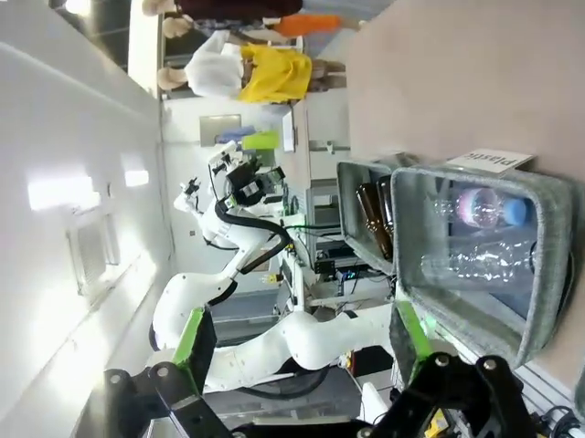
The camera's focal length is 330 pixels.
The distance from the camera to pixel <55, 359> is 180cm.
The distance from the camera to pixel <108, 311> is 287cm.
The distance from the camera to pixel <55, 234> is 209cm.
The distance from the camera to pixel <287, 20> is 213cm.
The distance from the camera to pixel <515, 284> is 32cm.
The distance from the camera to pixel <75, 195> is 246cm.
